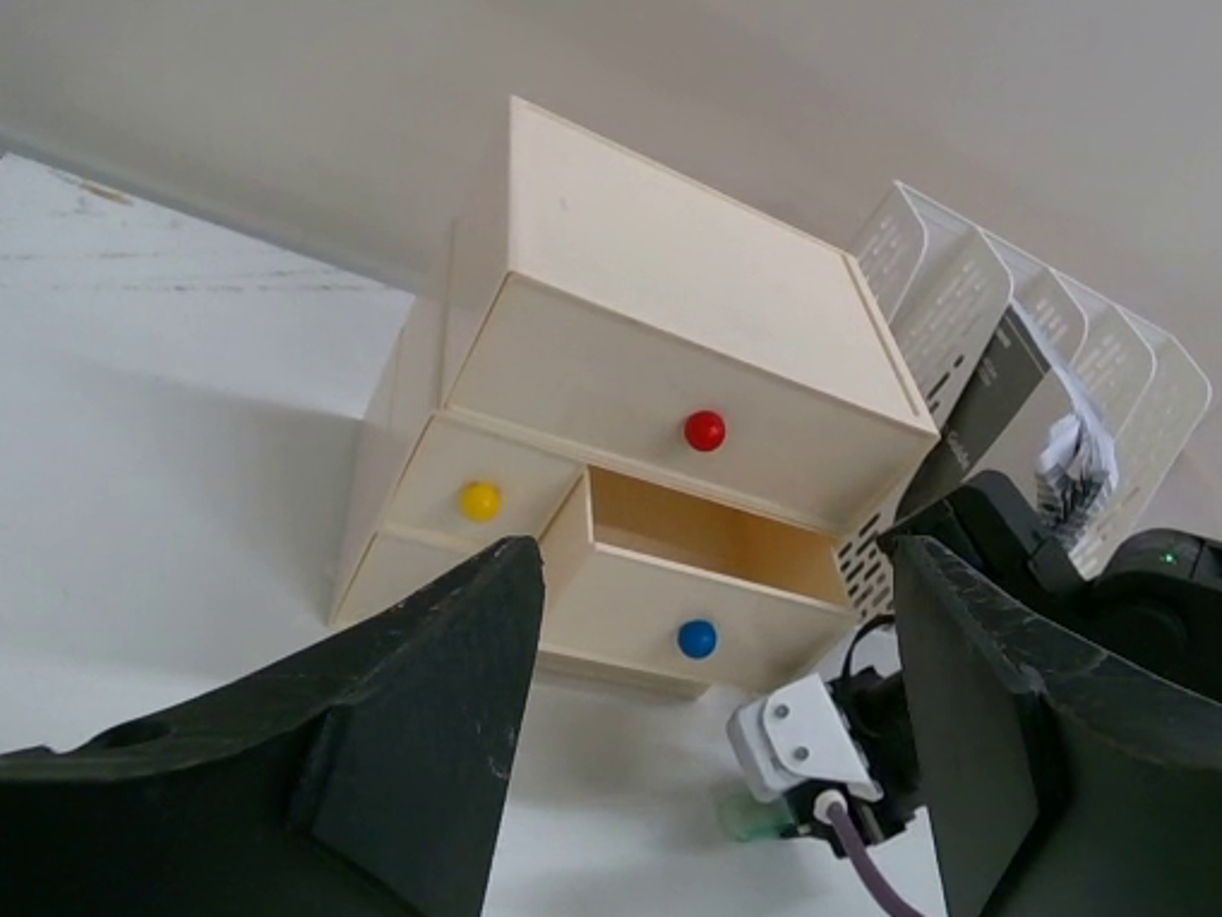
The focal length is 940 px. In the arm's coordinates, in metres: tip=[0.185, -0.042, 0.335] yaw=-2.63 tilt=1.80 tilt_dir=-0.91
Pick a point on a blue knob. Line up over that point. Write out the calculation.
Blue knob: pixel (697, 637)
Going straight down, the gripper lands: below the picture
Gap right in the picture ≈ 0.103 m
Gap up in the picture ≈ 0.202 m
Picture right, in the arm's axes = (cos(yaw), sin(yaw)) = (cos(-2.63), sin(-2.63)) = (-0.872, -0.490)
Picture up, in the arm's axes = (-sin(yaw), cos(yaw)) = (0.490, -0.872)
Move = gap right × picture right + gap up × picture up = 0.103 × (-0.872, -0.490) + 0.202 × (0.490, -0.872) = (0.009, -0.227) m
Goal = tip + move = (0.185, -0.042) + (0.009, -0.227) = (0.194, -0.269) m
Distance to move = √(0.009² + (-0.227)²) = 0.227 m
Lined up before moving (within 0.02 m)? 0.227 ≥ 0.02, so no
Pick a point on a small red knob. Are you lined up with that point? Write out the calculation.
Small red knob: pixel (702, 428)
Going straight down, the gripper lands: below the picture
Gap right in the picture ≈ 0.059 m
Gap up in the picture ≈ 0.244 m
Picture right, in the arm's axes = (cos(yaw), sin(yaw)) = (cos(-2.63), sin(-2.63)) = (-0.872, -0.490)
Picture up, in the arm's axes = (-sin(yaw), cos(yaw)) = (0.490, -0.872)
Move = gap right × picture right + gap up × picture up = 0.059 × (-0.872, -0.490) + 0.244 × (0.490, -0.872) = (0.068, -0.242) m
Goal = tip + move = (0.185, -0.042) + (0.068, -0.242) = (0.253, -0.284) m
Distance to move = √(0.068² + (-0.242)²) = 0.251 m
Lined up (within 0.02 m)? 0.251 ≥ 0.02, so no
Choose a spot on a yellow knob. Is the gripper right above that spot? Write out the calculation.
Yellow knob: pixel (483, 498)
Going straight down, the gripper lands: below the picture
Gap right in the picture ≈ -0.013 m
Gap up in the picture ≈ 0.231 m
Picture right, in the arm's axes = (cos(yaw), sin(yaw)) = (cos(-2.63), sin(-2.63)) = (-0.872, -0.490)
Picture up, in the arm's axes = (-sin(yaw), cos(yaw)) = (0.490, -0.872)
Move = gap right × picture right + gap up × picture up = -0.013 × (-0.872, -0.490) + 0.231 × (0.490, -0.872) = (0.125, -0.195) m
Goal = tip + move = (0.185, -0.042) + (0.125, -0.195) = (0.310, -0.237) m
Distance to move = √(0.125² + (-0.195)²) = 0.232 m
Lined up (within 0.02 m)? 0.232 ≥ 0.02, so no
